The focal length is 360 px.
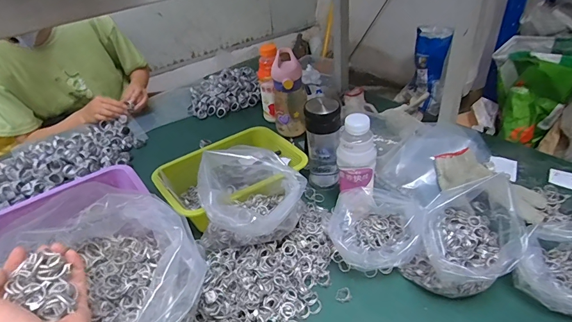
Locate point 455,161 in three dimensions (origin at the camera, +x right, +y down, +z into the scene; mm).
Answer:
(331, 2, 696)

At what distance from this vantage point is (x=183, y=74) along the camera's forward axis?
2.21 meters

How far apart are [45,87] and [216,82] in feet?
1.62

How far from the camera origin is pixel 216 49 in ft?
7.27

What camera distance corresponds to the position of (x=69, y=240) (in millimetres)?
426

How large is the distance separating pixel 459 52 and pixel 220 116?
2.046 ft

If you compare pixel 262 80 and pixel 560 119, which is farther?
pixel 560 119

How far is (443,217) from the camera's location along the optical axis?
22.09 inches

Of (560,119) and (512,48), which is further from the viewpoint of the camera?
(512,48)

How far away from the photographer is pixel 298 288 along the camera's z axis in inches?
21.81

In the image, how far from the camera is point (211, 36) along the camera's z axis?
7.070 ft

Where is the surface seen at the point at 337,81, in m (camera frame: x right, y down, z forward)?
(0.145, -0.222, 1.005)

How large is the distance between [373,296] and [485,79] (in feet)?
5.21

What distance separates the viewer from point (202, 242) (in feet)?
1.91

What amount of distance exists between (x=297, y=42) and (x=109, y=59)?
1768 millimetres

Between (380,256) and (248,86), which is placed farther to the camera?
(248,86)

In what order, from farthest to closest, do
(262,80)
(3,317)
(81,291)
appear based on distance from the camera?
(262,80) > (81,291) > (3,317)

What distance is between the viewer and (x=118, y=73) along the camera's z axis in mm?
1185

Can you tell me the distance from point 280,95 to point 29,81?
73.5 cm

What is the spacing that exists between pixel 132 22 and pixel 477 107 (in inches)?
69.47

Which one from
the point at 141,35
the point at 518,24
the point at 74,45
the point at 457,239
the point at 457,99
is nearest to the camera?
the point at 457,239

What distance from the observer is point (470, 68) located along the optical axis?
0.75 meters

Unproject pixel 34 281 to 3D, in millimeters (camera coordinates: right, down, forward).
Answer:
(-208, 100, 308)
